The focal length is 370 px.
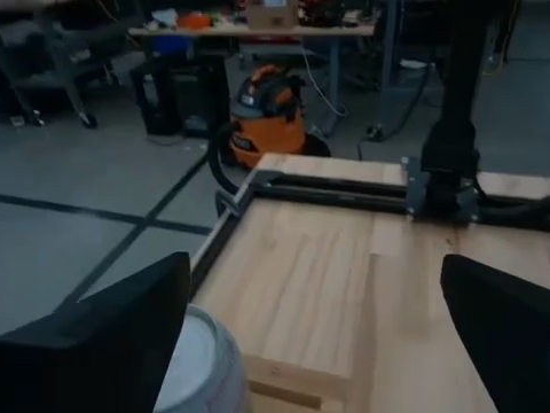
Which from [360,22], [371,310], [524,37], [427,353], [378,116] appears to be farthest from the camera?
[524,37]

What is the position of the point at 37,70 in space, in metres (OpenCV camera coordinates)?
(-2.096, -1.200, 3.359)

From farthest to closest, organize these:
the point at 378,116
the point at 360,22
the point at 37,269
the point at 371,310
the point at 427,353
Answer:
the point at 378,116 → the point at 360,22 → the point at 37,269 → the point at 371,310 → the point at 427,353

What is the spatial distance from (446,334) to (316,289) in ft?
0.62

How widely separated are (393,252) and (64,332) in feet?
1.96

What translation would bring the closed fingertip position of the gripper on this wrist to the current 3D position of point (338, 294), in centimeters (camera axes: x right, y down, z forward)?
(8.1, 11.1, 44.2)

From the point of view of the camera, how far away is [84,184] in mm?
2593

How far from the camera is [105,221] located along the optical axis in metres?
2.23

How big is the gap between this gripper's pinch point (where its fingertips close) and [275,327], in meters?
0.43

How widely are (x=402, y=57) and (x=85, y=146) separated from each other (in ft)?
8.74

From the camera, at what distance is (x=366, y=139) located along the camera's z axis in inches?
108.44

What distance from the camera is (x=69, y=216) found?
2.30m

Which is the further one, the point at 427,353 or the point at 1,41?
the point at 1,41

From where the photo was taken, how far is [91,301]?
2.84 inches

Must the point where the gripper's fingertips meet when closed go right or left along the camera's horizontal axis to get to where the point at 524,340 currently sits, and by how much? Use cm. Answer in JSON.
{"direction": "right", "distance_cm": 3.6}

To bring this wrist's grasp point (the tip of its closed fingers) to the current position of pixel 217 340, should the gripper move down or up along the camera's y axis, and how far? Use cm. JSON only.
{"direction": "down", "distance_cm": 3.9}

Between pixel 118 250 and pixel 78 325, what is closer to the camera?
pixel 78 325

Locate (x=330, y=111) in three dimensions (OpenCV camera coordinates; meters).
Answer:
(0.477, -0.803, 3.143)

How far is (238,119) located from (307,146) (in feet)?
1.74

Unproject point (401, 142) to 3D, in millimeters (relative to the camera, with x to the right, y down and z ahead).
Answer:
(926, -463, 2665)

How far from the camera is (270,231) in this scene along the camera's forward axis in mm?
685

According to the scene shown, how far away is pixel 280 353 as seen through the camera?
48.0cm

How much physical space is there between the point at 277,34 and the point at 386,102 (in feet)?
3.68

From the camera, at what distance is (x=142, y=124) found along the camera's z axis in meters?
3.33

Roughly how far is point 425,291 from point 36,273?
199.2cm

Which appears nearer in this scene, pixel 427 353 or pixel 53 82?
pixel 427 353

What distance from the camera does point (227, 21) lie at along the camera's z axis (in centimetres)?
273.0
